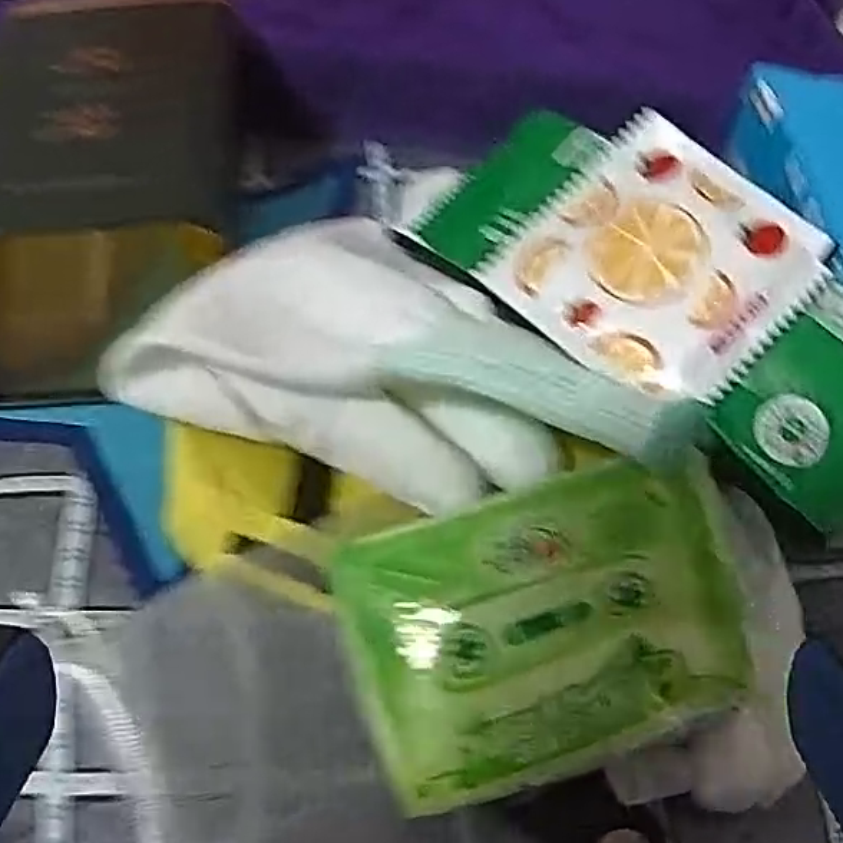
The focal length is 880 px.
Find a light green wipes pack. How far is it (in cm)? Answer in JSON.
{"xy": [541, 650], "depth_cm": 15.2}
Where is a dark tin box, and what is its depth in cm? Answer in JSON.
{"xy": [82, 191], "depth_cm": 18.8}
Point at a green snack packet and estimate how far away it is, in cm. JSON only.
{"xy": [813, 392], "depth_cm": 18.5}
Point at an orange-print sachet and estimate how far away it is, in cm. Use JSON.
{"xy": [641, 263], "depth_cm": 19.8}
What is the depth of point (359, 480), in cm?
19.5
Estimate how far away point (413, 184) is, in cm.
29.2
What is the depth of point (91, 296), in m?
0.20
